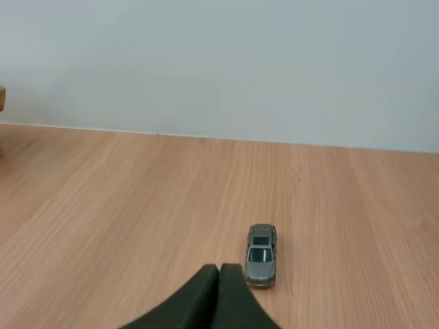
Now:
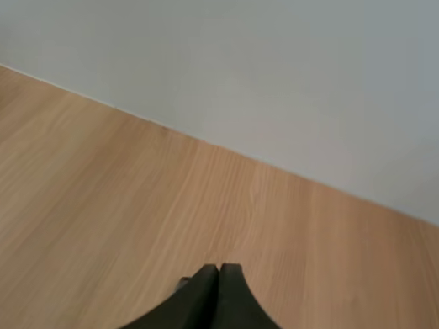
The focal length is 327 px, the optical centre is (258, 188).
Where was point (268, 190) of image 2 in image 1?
[308, 160]
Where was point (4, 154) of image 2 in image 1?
[79, 179]
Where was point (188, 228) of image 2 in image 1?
[246, 198]
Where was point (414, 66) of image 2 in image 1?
[398, 1]
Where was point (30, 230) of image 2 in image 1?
[112, 223]
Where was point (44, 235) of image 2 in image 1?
[123, 223]
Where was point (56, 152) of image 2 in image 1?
[119, 170]
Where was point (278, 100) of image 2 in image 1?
[293, 76]
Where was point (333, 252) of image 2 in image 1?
[387, 191]
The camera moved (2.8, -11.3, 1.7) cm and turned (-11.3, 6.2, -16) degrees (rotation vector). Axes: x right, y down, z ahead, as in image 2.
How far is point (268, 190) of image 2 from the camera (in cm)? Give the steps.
Same point in image 1: (308, 160)
Lens distortion: small
Corrected for the turn = (308, 160) rotated by (11.3, -6.2, 16) degrees = (289, 105)
Shift in y = 105 - 190 = -85 px
Pixels from centre = 105 - 188 = -83 px
Depth = (focal length * move down - pixels from centre * move ahead) / shift = (327 * (-11.3) - (-83) * 1.7) / (-85) = (-3695.1 - (-141.1)) / (-85) = -3554 / (-85) = 41.8 cm
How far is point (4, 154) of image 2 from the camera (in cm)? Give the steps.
Same point in image 1: (79, 179)
Lens distortion: small
Corrected for the turn = (79, 179) rotated by (11.3, -6.2, 16) degrees = (42, 50)
Shift in y = 50 - 154 = -104 px
Pixels from centre = 50 - 188 = -138 px
Depth = (focal length * move down - pixels from centre * move ahead) / shift = (327 * (-11.3) - (-138) * 1.7) / (-104) = (-3695.1 - (-234.6)) / (-104) = -3460.5 / (-104) = 33.3 cm
